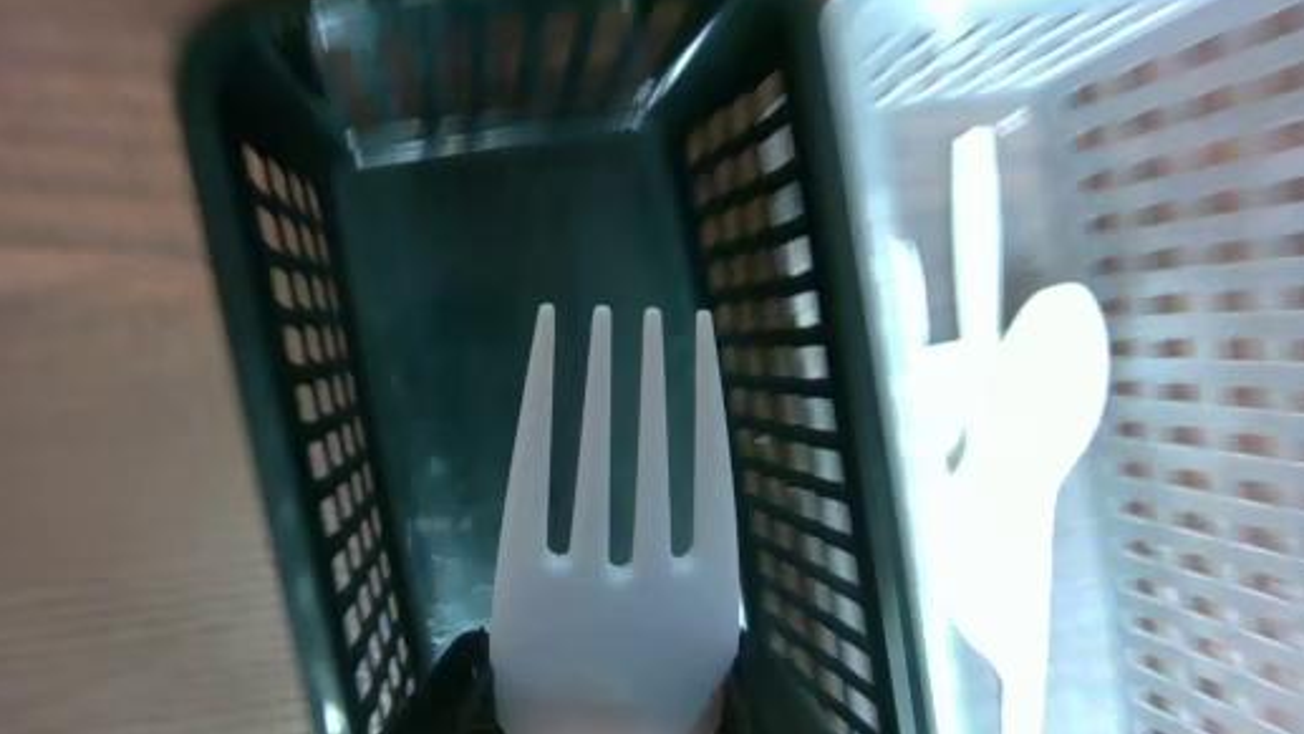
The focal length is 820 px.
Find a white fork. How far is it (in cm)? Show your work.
Position in the image: (611, 634)
Endpoints: (498, 572), (737, 572)
Span in pixels = 737 - 498 = 239 px
Actual span ~ 2.6 cm
Distance from the camera = focal length * actual span / span in pixels = 820 * 2.6 / 239 = 8.9 cm
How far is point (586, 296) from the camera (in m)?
0.243
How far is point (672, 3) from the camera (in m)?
0.180
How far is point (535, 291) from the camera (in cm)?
24.1
